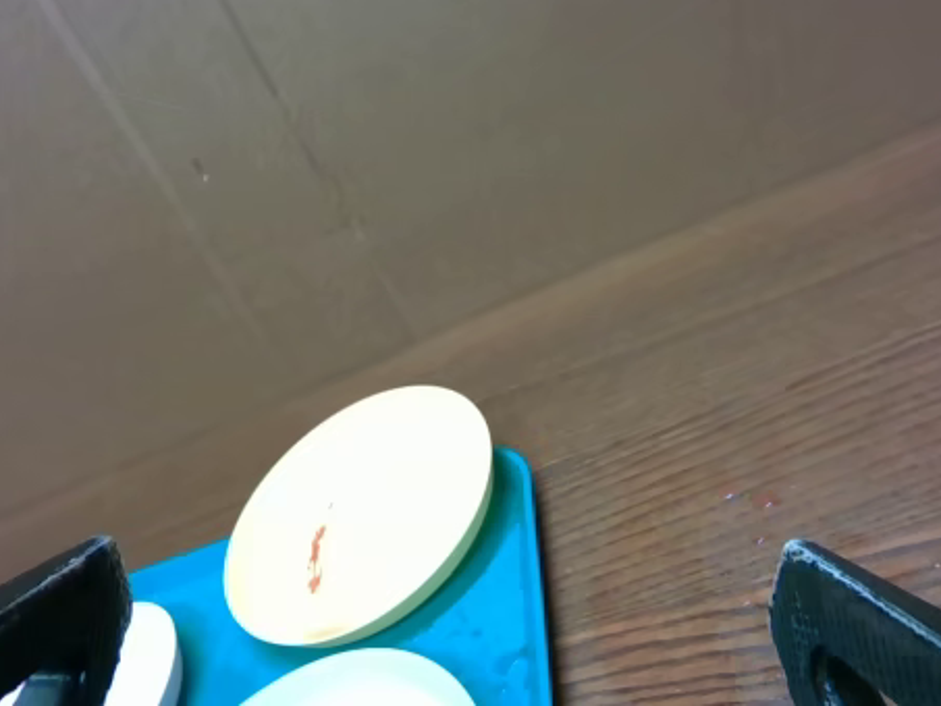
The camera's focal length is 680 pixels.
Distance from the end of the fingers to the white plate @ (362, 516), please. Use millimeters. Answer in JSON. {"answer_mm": 351}
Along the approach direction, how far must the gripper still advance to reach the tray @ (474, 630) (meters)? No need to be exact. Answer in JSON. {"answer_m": 0.16}
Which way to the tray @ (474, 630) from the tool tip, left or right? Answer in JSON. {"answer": "right"}
